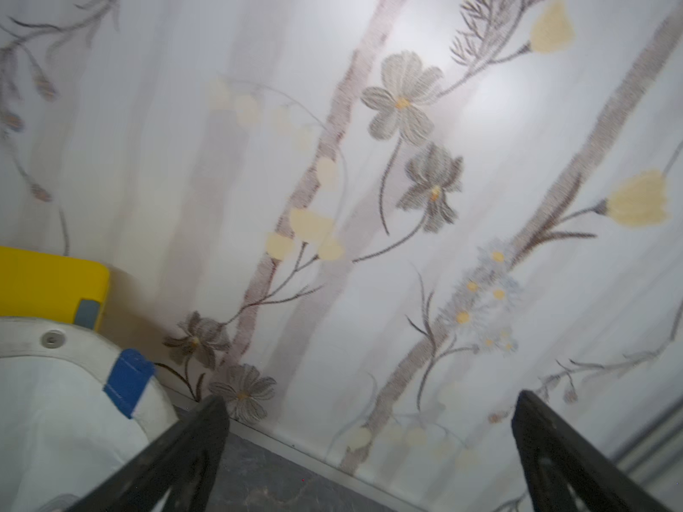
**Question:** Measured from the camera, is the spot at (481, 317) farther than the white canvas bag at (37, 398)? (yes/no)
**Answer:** Yes

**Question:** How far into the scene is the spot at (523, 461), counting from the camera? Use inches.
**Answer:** Seen from the camera, the spot at (523, 461) lies at a depth of 3.4 in.

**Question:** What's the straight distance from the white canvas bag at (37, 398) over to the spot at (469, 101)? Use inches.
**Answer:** The distance of the white canvas bag at (37, 398) from the spot at (469, 101) is about 18.7 in.

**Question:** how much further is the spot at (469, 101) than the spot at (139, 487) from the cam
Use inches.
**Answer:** The spot at (469, 101) is farther from the camera than the spot at (139, 487) by 10.1 in.

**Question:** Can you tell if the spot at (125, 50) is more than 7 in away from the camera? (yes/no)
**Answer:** Yes

